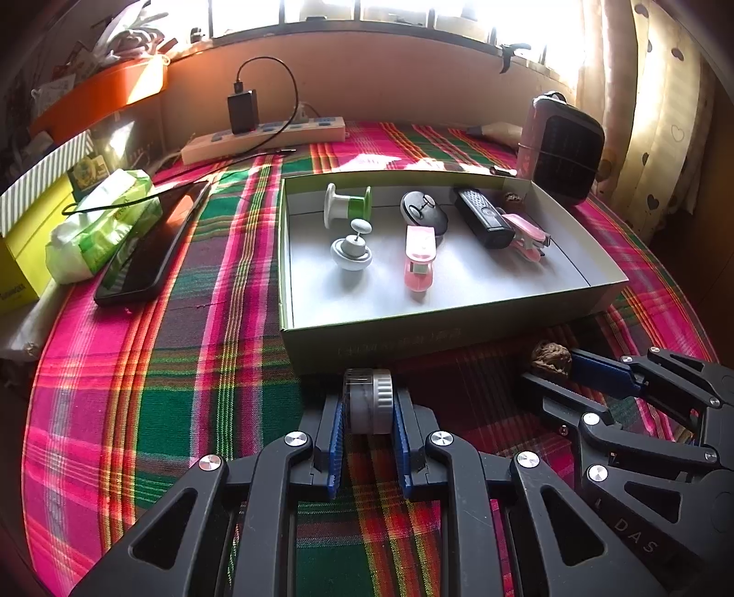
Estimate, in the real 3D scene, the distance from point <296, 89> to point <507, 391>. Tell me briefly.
The distance from point <296, 89> to point <507, 391> is 56.5cm.

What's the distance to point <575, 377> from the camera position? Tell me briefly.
From where the picture was taken, point <575, 377> is about 12.3cm away.

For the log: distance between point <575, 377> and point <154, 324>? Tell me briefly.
As the crow flies, point <575, 377> to point <154, 324> is 25.6cm.

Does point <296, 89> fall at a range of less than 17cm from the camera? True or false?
False.

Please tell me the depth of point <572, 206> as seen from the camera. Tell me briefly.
Point <572, 206> appears at a camera distance of 29.8cm.

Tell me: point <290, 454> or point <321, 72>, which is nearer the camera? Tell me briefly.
The nearer to the camera, of point <290, 454> and point <321, 72>, is point <290, 454>.

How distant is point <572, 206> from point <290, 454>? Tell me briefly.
The vector from point <290, 454> to point <572, 206> has a length of 42.7cm.

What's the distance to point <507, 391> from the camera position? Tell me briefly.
The estimated depth of point <507, 391> from the camera is 13.2cm.

